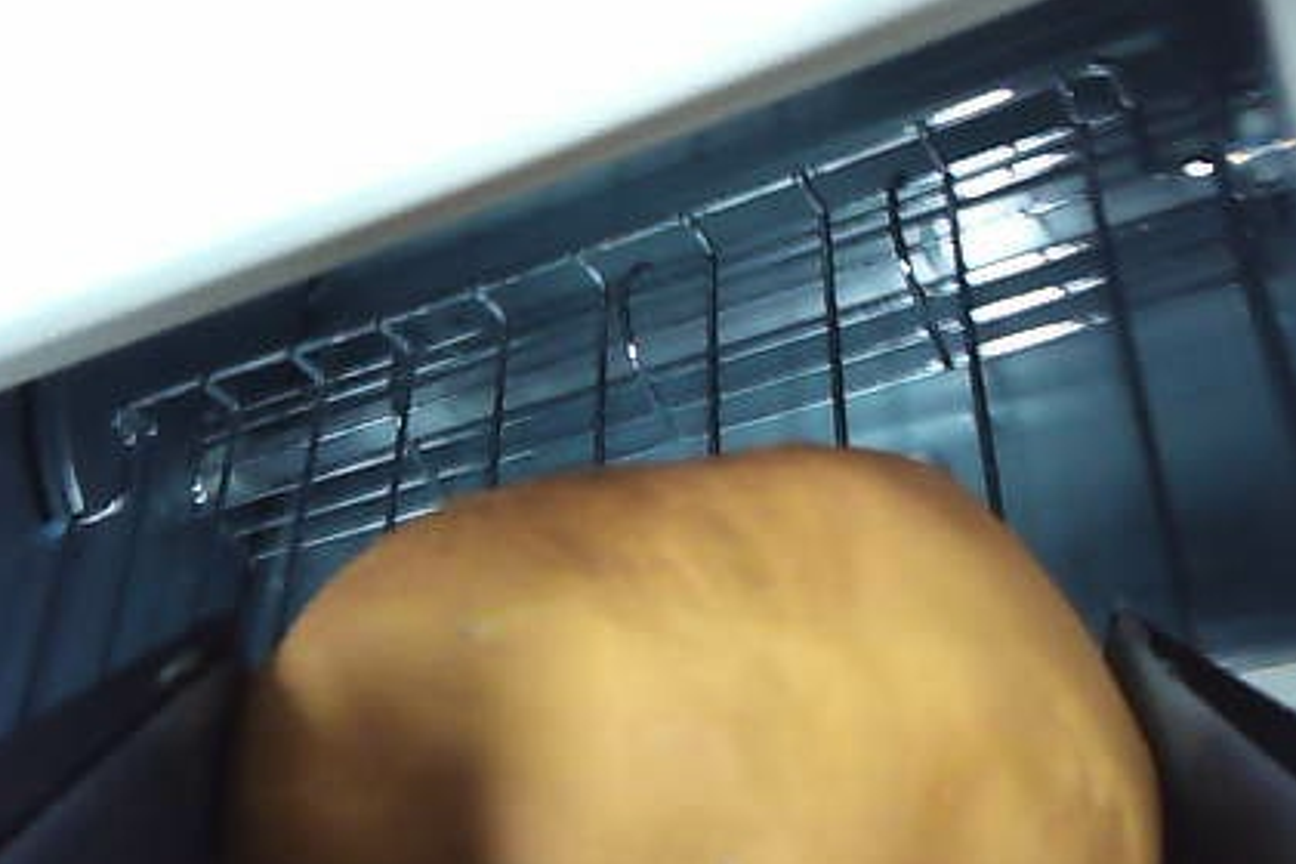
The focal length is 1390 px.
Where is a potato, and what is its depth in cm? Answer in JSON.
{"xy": [686, 788], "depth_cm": 9.7}
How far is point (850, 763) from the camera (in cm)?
9.8
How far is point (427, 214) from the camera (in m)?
0.11
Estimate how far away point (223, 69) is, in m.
0.12
